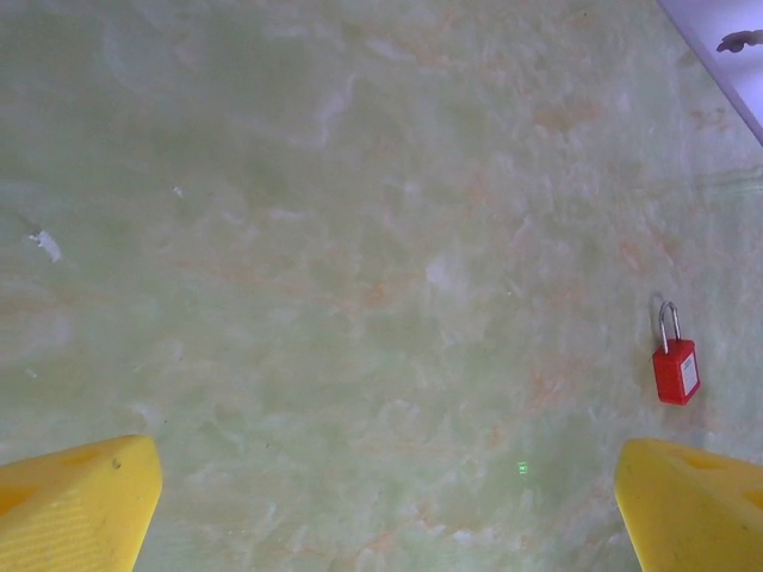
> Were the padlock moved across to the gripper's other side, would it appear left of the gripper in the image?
yes
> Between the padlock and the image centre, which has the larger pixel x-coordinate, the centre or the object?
the object
